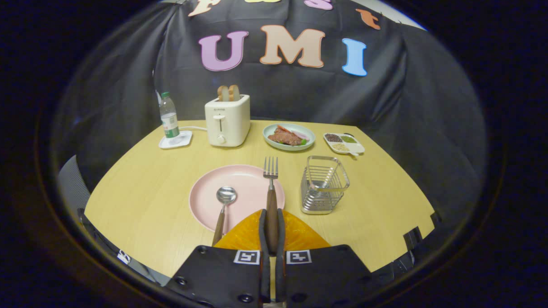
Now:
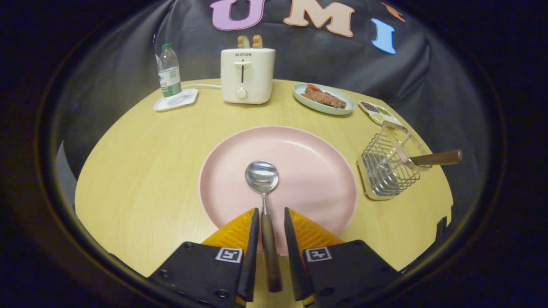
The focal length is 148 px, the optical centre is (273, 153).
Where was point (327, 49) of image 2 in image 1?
[300, 83]
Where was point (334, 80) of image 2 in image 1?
[308, 113]
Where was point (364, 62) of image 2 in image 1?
[335, 91]
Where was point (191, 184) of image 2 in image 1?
[186, 199]
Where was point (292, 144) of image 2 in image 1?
[250, 176]
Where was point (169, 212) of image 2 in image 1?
[171, 215]
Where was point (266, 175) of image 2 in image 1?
[228, 194]
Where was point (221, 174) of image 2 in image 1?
[204, 194]
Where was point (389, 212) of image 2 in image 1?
[327, 224]
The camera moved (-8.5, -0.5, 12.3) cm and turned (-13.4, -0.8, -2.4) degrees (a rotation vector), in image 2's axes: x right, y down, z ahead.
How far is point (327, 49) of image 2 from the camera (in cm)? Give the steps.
Same point in image 1: (300, 83)
Lens distortion: too large to triangulate
Depth by eye: about 49.9 cm
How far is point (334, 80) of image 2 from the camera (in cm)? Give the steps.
Same point in image 1: (308, 113)
Lens distortion: too large to triangulate
Depth by eye: about 63.5 cm
